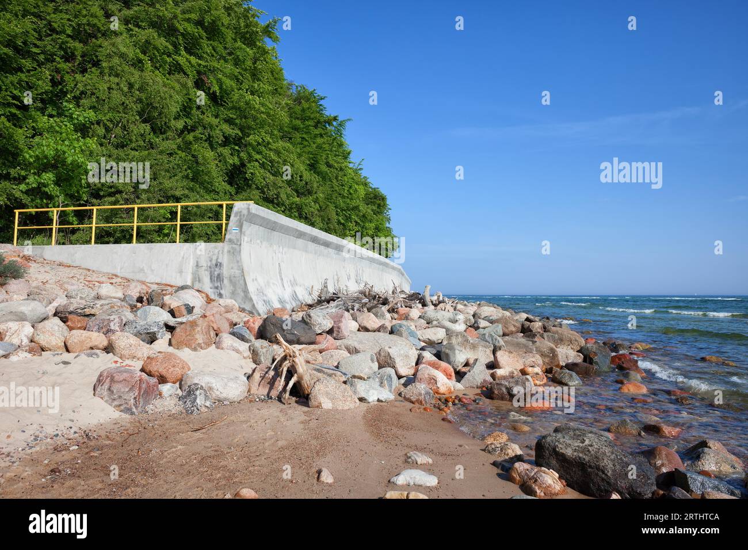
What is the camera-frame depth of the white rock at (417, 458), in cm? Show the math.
Opposite edges: (405, 456), (433, 461)
True span parallel to the image plane ~ 28.3 cm
Apparent span = sqrt((433 - 405)**2 + (461 - 456)**2) = 28 px
Focal length ~ 410 px
Distance from the camera = focal length * true span / apparent span = 410 * 28.3 / 28 = 414.4 cm
